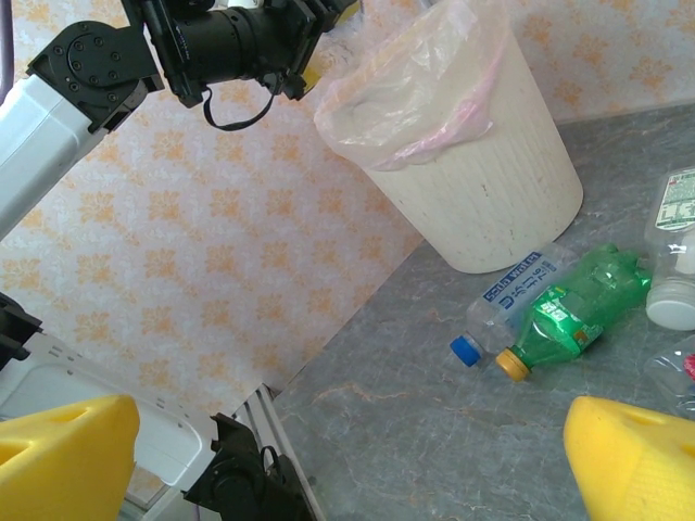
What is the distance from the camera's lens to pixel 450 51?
1.341 feet

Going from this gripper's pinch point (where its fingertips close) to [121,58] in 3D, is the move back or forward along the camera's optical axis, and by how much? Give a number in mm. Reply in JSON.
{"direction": "forward", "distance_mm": 225}

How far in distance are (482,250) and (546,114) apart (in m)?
0.18

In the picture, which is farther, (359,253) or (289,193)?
(359,253)

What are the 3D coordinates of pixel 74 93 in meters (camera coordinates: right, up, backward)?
(-0.207, 0.121, -0.313)

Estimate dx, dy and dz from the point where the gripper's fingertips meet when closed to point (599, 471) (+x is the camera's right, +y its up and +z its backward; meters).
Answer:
(0.048, -0.007, 0.012)

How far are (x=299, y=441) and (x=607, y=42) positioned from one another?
29.09 inches

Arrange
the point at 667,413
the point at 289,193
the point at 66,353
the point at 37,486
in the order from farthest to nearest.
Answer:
the point at 289,193 → the point at 66,353 → the point at 667,413 → the point at 37,486

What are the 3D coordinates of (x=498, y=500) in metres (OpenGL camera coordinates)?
(0.123, -0.204, -0.352)

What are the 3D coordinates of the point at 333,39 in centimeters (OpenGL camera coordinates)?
(-1.9, 23.1, -44.8)

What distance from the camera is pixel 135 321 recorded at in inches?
26.89

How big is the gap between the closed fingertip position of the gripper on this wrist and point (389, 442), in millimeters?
426

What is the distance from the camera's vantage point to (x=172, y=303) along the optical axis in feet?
2.30

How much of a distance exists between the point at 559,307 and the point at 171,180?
22.88 inches

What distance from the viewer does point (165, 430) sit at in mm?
397

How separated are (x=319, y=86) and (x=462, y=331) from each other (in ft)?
1.59

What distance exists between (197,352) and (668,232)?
67.8 cm

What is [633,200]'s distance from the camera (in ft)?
1.65

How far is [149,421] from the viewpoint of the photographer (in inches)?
15.43

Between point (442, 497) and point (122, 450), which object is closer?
point (122, 450)

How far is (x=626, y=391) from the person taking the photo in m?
0.35

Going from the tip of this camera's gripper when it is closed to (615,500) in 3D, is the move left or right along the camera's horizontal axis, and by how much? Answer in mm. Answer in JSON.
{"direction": "right", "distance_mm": 48}

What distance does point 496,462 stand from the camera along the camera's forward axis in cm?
37.8

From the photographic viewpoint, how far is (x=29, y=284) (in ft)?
2.03

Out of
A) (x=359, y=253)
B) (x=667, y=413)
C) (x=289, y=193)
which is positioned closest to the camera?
(x=667, y=413)

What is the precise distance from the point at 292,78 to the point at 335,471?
44.3 cm

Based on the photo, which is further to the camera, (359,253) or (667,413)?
(359,253)
